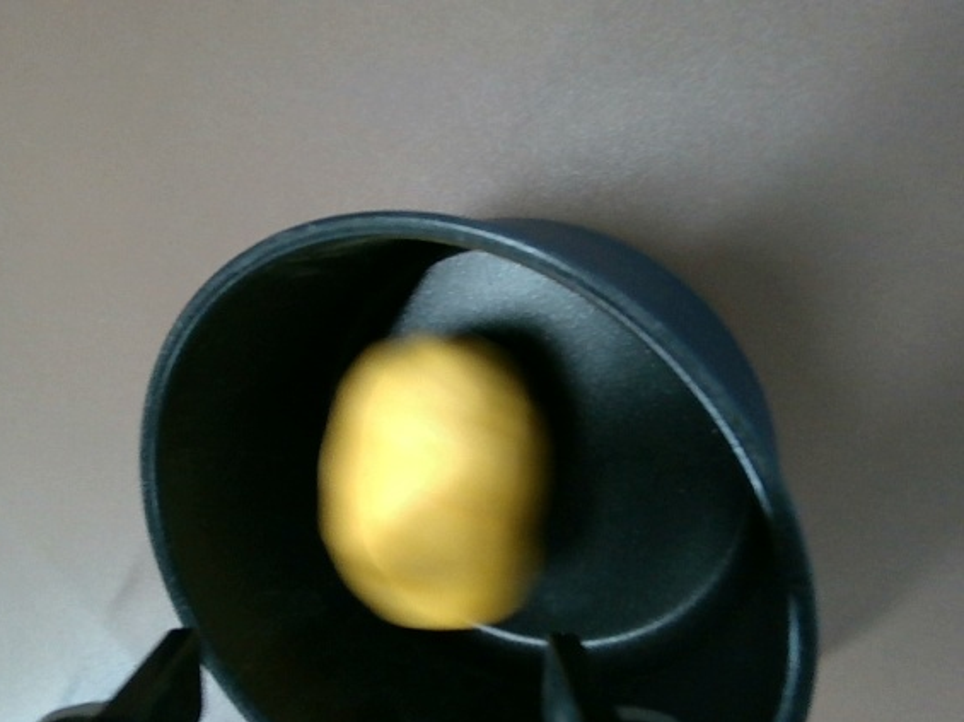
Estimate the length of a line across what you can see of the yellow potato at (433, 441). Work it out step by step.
True size ≈ 7.7 cm
Edges: (433, 337), (433, 628)
Apparent size = 628 − 337 = 291 px
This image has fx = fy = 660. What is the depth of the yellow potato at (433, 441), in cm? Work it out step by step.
Depth = focal length × true size / apparent size = 660 × 7.7 / 291 = 17.5 cm
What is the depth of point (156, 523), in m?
0.191
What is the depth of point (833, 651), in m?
0.198
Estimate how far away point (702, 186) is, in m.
0.178
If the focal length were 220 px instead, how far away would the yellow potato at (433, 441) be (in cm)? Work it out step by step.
Depth = focal length × true size / apparent size = 220 × 7.7 / 291 = 5.8 cm
